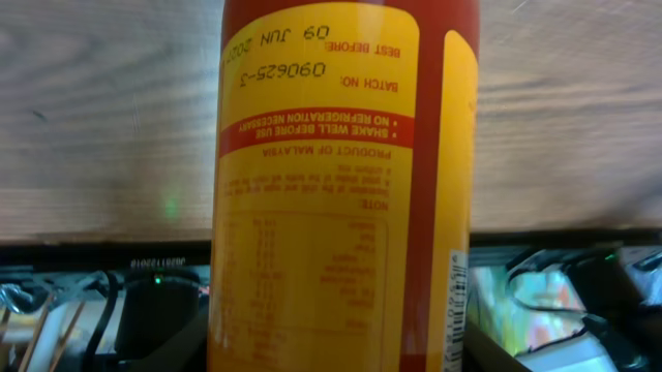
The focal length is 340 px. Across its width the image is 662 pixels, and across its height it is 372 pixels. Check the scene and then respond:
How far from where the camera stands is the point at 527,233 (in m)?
0.40

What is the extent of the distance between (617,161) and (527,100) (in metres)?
0.15

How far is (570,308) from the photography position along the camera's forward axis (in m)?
0.41

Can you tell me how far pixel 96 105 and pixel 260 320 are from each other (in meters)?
0.20

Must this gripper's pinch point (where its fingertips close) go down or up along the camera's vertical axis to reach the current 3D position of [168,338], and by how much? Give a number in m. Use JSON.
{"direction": "down", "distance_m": 0.091}

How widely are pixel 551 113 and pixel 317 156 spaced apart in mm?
252

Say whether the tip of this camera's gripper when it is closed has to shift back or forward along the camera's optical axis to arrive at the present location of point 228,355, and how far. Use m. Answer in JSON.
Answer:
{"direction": "back", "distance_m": 0.039}

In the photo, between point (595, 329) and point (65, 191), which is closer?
point (65, 191)

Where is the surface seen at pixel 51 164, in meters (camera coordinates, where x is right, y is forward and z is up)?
(-0.188, 0.223, 0.015)

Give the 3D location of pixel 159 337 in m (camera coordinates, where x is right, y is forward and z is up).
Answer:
(-0.142, 0.275, -0.124)

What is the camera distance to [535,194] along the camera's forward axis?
0.33 meters

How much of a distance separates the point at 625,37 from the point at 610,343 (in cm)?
33.7

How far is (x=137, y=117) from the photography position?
0.20 meters

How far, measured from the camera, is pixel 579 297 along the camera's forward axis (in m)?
0.40

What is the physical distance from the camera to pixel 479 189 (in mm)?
312

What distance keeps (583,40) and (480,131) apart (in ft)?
0.26

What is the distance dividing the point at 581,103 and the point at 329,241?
0.867 ft

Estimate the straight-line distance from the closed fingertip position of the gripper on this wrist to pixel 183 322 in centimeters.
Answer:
26.0

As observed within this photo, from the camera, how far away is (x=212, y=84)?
186mm

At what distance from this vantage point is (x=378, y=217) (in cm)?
5.0

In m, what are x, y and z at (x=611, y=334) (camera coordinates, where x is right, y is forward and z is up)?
(0.302, 0.359, -0.159)

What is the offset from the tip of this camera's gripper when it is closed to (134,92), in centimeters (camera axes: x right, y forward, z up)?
(-10.8, 9.0, 8.6)

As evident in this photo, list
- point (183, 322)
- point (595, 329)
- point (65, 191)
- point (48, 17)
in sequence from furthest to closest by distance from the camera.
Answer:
point (595, 329)
point (183, 322)
point (65, 191)
point (48, 17)

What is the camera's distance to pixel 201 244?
1.102ft

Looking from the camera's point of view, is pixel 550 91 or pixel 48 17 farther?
pixel 550 91

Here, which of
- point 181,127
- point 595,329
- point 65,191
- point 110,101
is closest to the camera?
point 110,101
